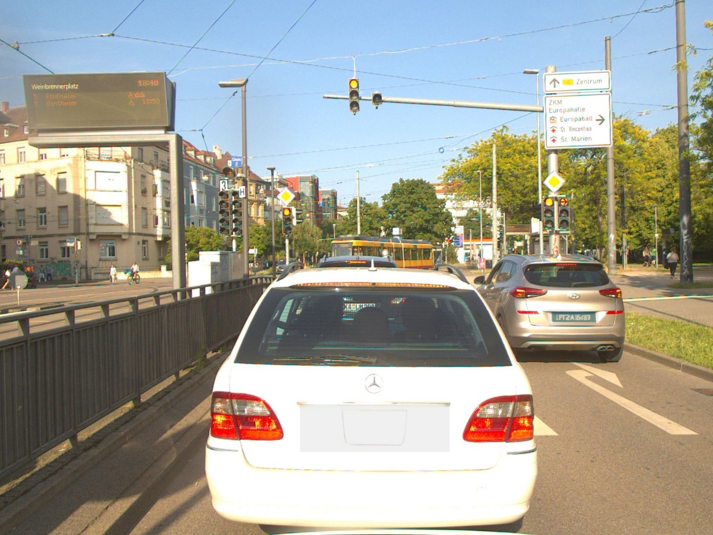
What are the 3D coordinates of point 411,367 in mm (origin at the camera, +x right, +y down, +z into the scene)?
(267, 456, 3448)

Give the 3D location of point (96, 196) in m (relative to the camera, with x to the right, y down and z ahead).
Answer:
(-26.38, -6.83, 73.83)

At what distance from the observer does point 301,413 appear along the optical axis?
3.38 metres

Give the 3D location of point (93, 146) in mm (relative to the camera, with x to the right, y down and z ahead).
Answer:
(-3094, -1364, 8556)

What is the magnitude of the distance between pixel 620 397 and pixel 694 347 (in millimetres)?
3953

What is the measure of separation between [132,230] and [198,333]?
233ft

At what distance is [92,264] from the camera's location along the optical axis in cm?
7451

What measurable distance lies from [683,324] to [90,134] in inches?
442

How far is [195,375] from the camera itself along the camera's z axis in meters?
8.23

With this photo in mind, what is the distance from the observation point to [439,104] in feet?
63.1

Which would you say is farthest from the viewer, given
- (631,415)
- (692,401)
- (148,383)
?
(692,401)

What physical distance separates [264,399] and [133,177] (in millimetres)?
77272

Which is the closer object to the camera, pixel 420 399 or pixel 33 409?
pixel 420 399

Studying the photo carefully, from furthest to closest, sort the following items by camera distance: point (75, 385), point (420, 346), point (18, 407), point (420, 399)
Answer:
1. point (75, 385)
2. point (18, 407)
3. point (420, 346)
4. point (420, 399)

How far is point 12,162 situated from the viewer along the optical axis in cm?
7897

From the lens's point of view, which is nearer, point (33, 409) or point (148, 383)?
point (33, 409)

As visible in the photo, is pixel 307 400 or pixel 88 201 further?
pixel 88 201

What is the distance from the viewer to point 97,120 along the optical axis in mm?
8534

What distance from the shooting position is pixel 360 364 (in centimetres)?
338

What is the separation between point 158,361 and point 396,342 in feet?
14.0

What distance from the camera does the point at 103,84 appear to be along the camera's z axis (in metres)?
8.46

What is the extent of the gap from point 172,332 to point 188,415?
4.20 feet

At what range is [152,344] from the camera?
6.97 meters
